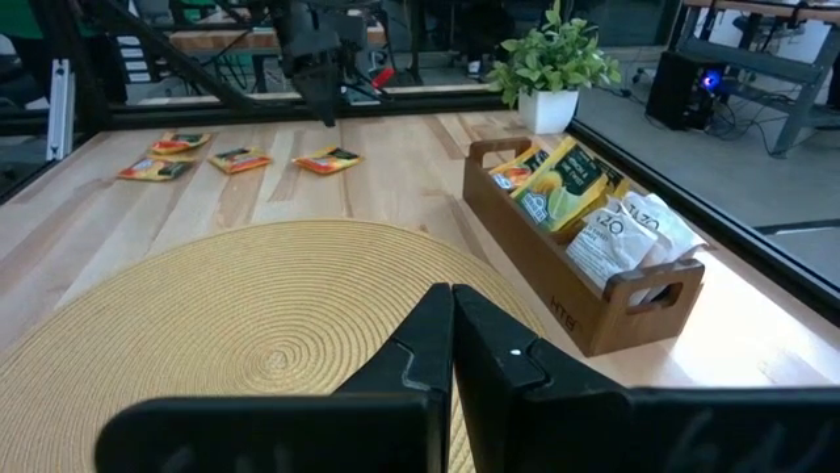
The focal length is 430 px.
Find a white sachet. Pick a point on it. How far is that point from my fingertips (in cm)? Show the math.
Where the fingertips would meet: pixel (459, 308), depth ≈ 10.9 cm
White sachet: pixel (613, 242), depth ≈ 28.8 cm
Ahead = object depth − fingertip depth = 28.8 − 10.9 = 17.9 cm
Right of the fingertips ≈ 12.2 cm
Down from the fingertips ≈ -1.4 cm
Straight-line distance = √(ahead² + right² + down²) = √(17.9² + 12.2² + (-1.4)²) = 21.7 cm
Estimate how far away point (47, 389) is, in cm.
26.0
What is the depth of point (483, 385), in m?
0.074
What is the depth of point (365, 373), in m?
0.062
